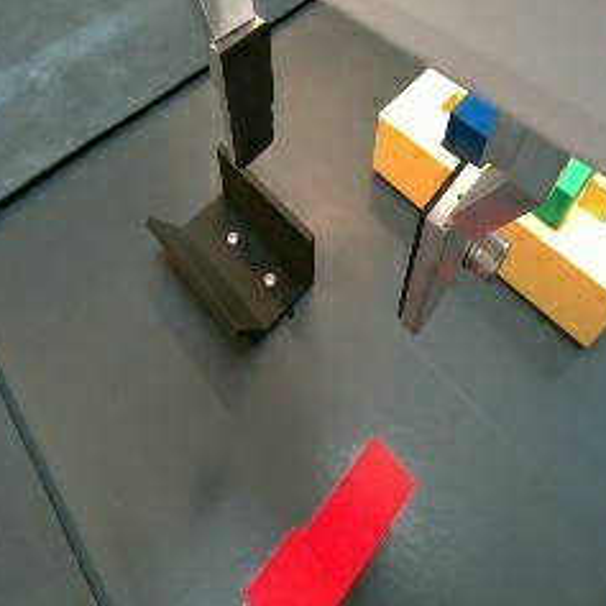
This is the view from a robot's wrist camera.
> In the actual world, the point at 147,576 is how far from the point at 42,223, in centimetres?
About 28.0 centimetres apart.
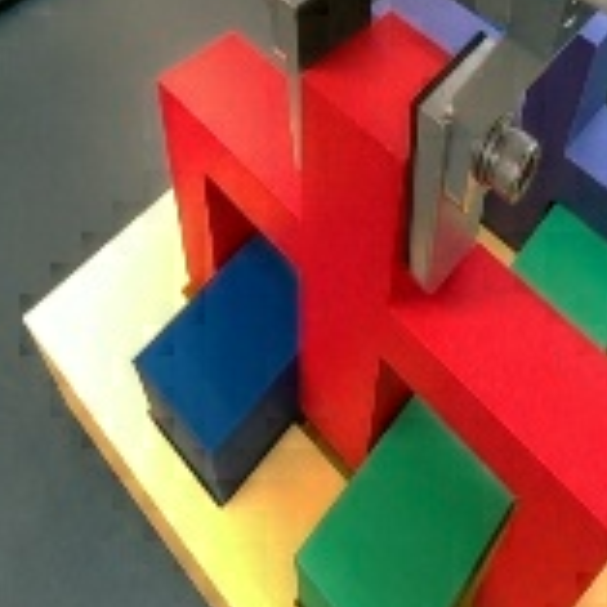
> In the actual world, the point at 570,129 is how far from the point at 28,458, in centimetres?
About 23.8 centimetres apart.
